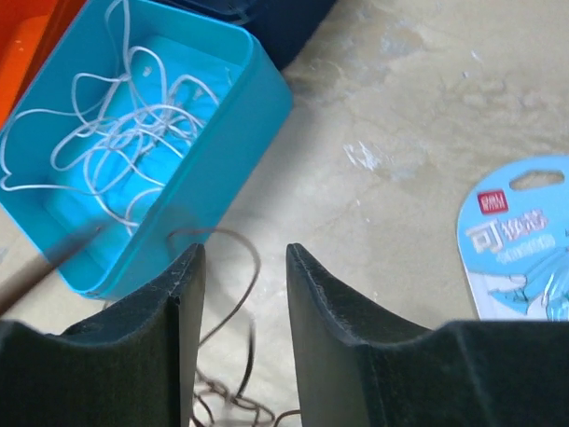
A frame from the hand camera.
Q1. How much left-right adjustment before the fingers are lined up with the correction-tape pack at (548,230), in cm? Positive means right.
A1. 14.0

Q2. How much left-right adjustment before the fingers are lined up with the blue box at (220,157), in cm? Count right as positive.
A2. -1.5

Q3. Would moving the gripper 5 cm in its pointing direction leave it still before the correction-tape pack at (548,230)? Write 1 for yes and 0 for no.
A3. 0

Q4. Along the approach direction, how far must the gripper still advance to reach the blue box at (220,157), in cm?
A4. 9.4

